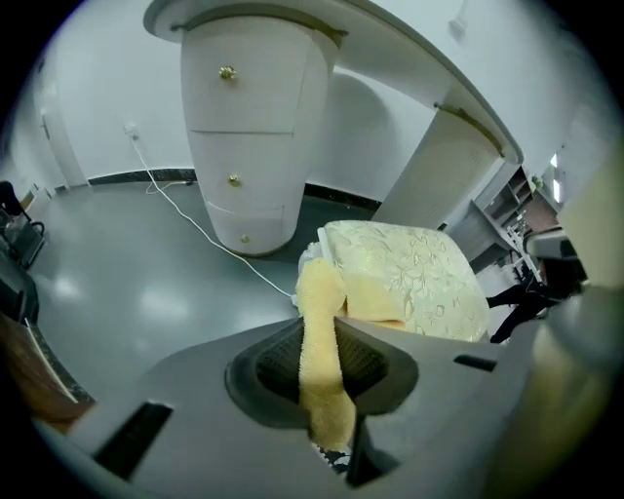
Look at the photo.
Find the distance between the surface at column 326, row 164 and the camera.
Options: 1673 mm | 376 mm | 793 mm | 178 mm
793 mm
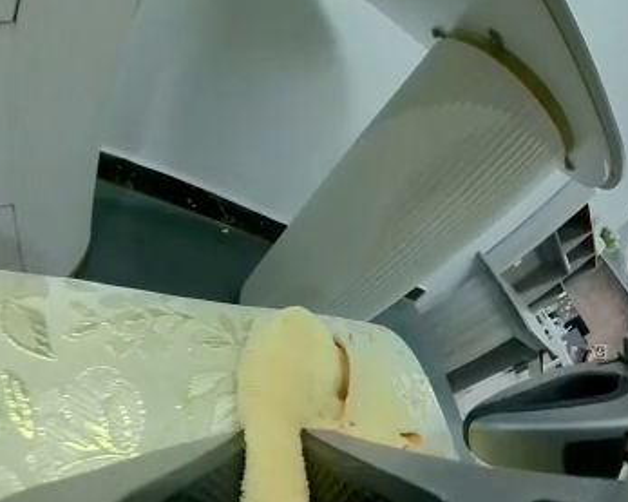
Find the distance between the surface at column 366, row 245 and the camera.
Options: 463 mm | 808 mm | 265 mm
463 mm
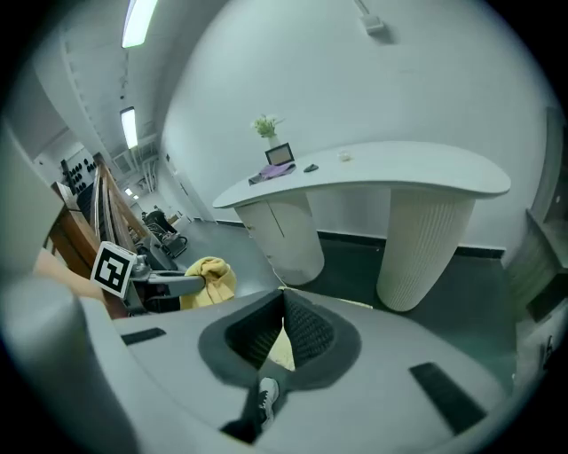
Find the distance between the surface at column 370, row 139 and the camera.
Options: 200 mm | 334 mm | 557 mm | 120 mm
557 mm
